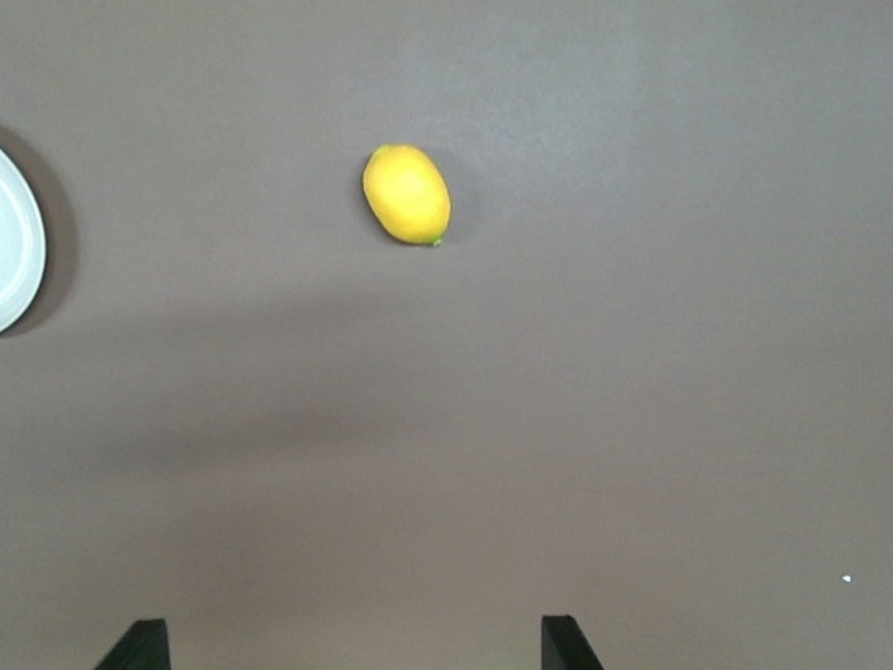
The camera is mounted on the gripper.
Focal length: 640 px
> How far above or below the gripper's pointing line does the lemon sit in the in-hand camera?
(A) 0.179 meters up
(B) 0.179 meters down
A
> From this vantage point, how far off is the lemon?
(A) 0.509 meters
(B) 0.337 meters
A
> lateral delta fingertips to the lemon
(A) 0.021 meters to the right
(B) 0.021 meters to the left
A
